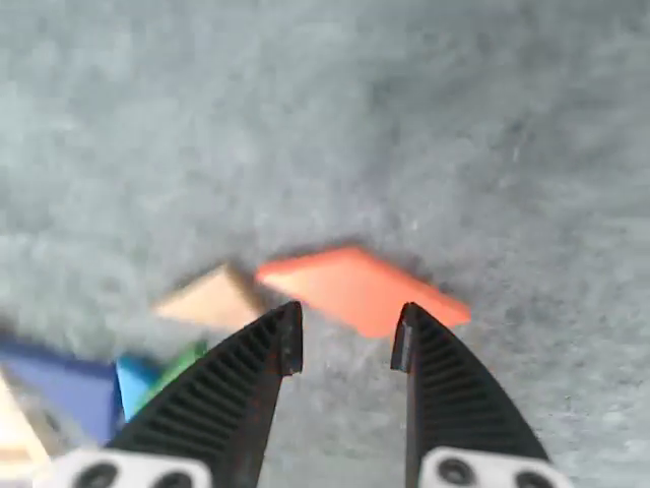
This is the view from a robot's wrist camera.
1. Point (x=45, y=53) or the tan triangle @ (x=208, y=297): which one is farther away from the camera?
The tan triangle @ (x=208, y=297) is more distant.
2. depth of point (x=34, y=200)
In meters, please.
The depth is 0.159 m.
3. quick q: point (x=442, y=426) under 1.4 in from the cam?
no
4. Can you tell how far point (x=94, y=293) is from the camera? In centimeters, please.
The depth is 17.7 cm.
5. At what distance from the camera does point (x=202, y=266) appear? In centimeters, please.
Around 16.7 cm.
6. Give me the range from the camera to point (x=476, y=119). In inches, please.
5.3 in or so.
